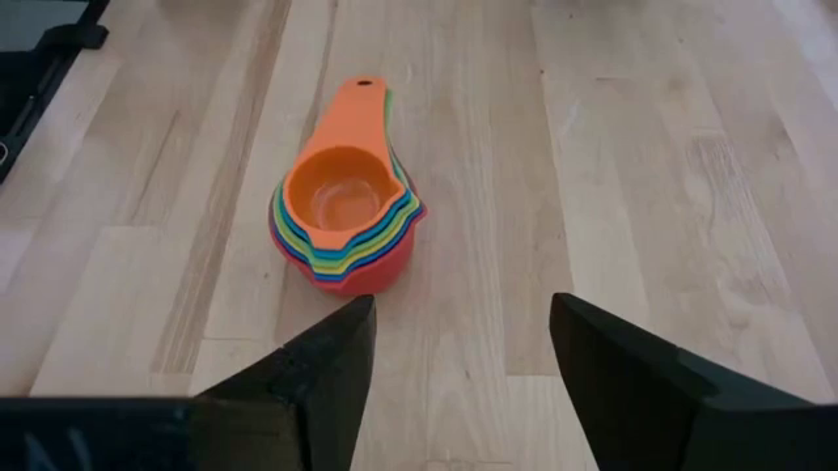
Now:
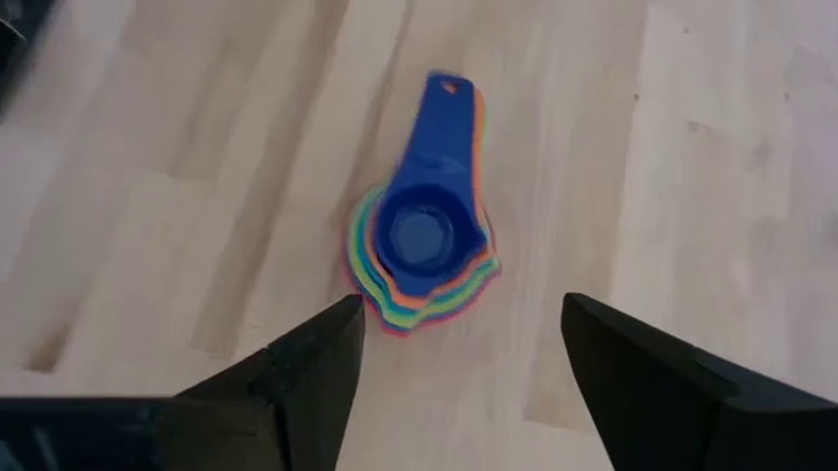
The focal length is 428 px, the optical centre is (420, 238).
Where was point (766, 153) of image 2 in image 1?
[679, 86]
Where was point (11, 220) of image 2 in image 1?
out of view
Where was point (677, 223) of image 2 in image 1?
[613, 159]
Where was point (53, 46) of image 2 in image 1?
[30, 151]
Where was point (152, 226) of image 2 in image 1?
[113, 271]
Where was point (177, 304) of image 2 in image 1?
[136, 335]
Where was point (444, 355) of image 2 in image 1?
[407, 327]
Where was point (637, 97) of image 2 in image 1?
[542, 72]
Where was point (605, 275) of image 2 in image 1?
[555, 219]
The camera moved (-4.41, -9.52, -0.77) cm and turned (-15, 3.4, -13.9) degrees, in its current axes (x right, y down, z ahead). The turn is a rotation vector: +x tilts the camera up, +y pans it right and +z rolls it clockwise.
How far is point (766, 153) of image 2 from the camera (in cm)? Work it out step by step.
In image 1: (679, 86)
Lens distortion: small
Without the rotation = (679, 86) rotated by (15, -3.4, 13.9) degrees = (718, 28)
Shift in y = 28 - 153 = -125 px
Pixels from centre = 28 - 238 = -210 px
Depth = (focal length × move down - pixels from centre × move ahead) / shift = (428 × (-9.52) - (-210) × (-0.77)) / (-125) = (-4074.56 - 161.7) / (-125) = -4236.26 / (-125) = 33.9 cm
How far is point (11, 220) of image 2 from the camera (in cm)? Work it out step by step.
In image 1: out of view, so can't triangulate
Depth by eye ≈ 26.4 cm
